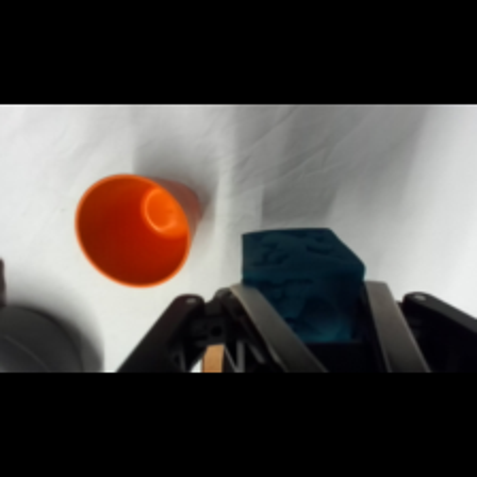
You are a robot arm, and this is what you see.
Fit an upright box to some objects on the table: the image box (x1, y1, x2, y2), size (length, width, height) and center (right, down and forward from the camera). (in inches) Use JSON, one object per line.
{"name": "orange cup", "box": [77, 175, 200, 287], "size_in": [3.1, 2.9, 3.2], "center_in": [-2.7, -0.5, 8.2]}

